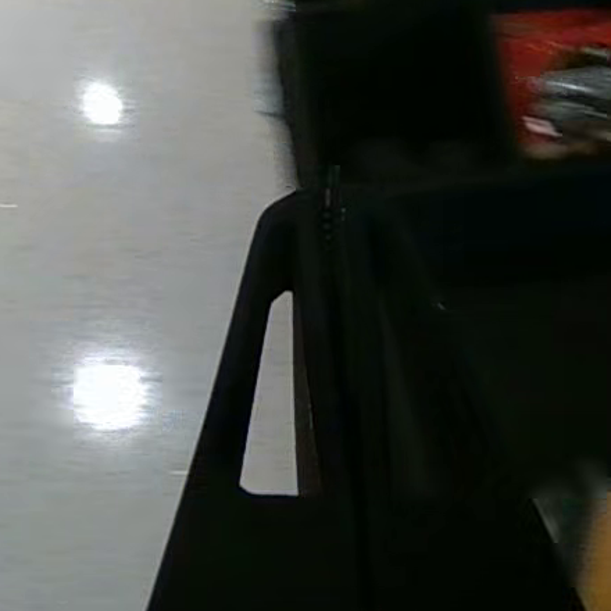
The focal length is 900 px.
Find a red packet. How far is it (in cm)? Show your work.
Position in the image: (581, 57)
Opposite edges: (581, 10), (589, 153)
Apparent span = sqrt((589 - 581)**2 + (153 - 10)**2) = 143 px
True span ~ 5.7 cm
Distance = focal length * true span / apparent span = 900 * 5.7 / 143 = 35.9 cm
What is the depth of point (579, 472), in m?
0.346
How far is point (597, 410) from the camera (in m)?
0.360
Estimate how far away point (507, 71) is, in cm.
33.4
